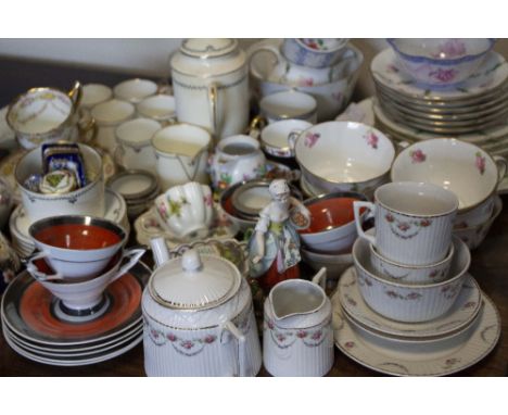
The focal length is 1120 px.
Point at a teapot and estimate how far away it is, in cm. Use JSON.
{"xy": [198, 317], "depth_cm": 120.4}
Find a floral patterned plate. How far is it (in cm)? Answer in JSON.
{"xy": [419, 352], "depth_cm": 129.2}
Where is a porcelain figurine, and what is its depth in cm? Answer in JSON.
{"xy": [278, 237], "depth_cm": 132.0}
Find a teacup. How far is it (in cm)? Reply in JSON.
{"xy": [86, 287], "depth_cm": 129.3}
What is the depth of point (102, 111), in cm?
171.8
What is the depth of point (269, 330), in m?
1.260
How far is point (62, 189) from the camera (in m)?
1.414
